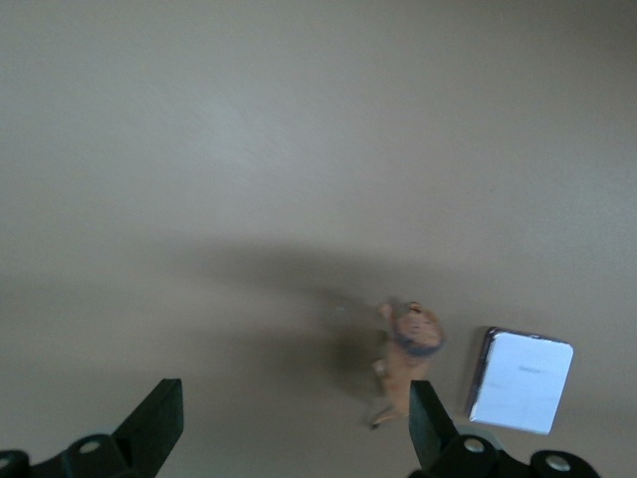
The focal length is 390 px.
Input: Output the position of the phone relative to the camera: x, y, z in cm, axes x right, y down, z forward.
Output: (17.5, 12.5, 34.0)
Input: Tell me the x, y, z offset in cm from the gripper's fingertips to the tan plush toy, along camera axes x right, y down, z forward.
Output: (7.5, 0.2, 9.6)
